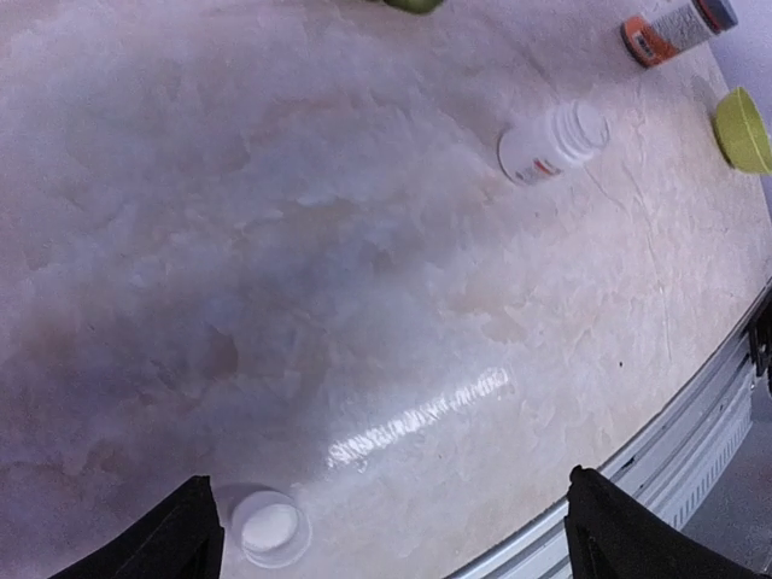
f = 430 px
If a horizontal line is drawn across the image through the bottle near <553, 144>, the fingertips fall below it.
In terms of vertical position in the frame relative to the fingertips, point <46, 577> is further down.
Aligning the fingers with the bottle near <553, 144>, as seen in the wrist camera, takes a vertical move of 69 mm up.
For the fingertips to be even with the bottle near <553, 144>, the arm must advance 130 mm.
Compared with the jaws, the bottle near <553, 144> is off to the right.
